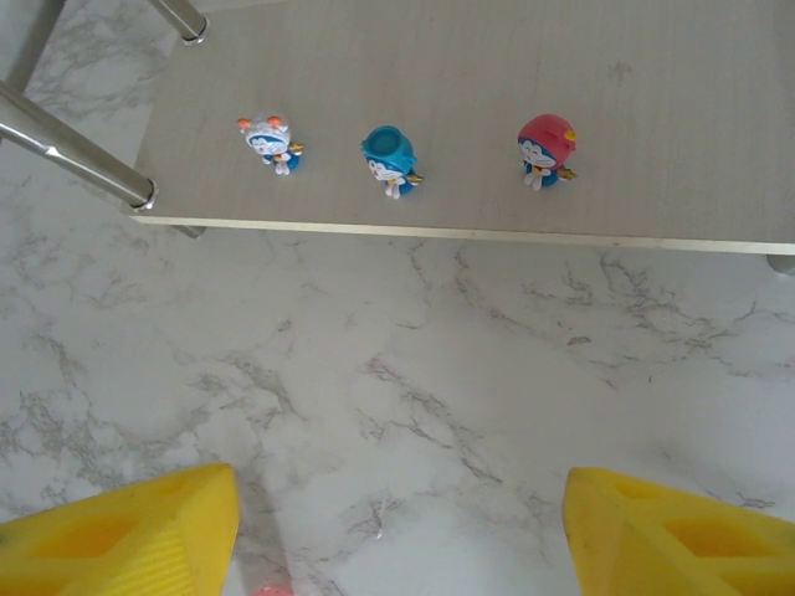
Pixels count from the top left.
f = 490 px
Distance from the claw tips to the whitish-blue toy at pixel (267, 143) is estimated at 28.4 cm.
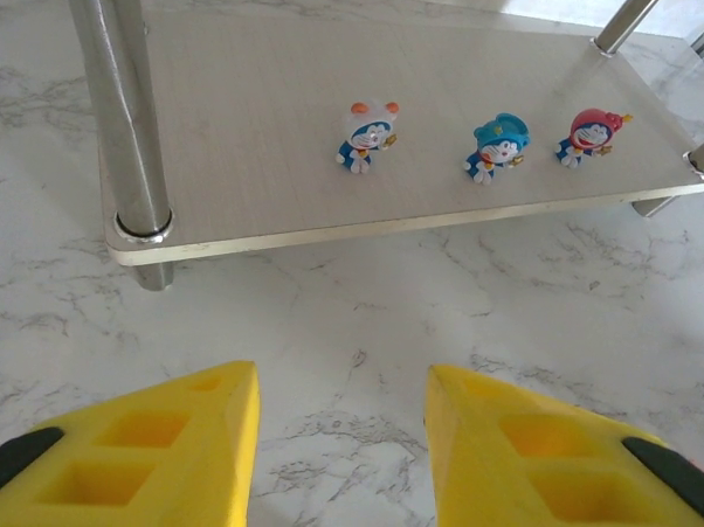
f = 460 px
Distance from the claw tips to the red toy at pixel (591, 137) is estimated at 31.9 cm.
